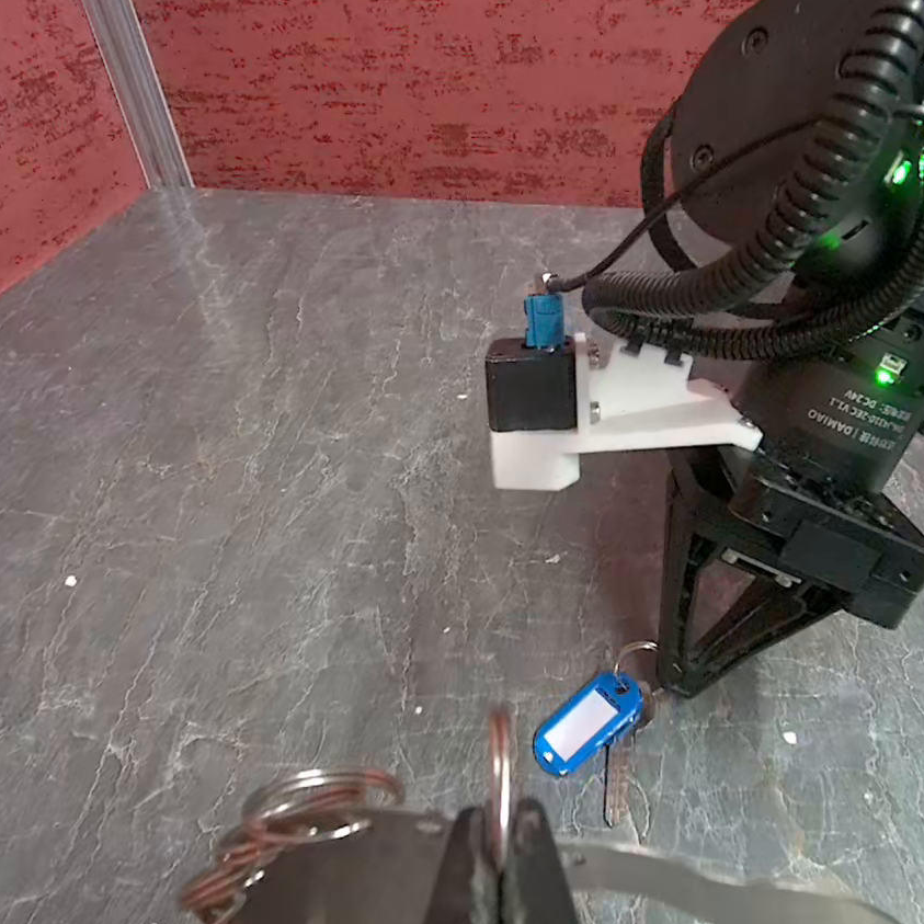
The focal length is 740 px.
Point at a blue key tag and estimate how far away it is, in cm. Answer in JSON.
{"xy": [605, 708], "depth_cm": 29.5}
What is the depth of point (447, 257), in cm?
60.9
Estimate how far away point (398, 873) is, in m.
0.259
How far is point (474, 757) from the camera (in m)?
0.290
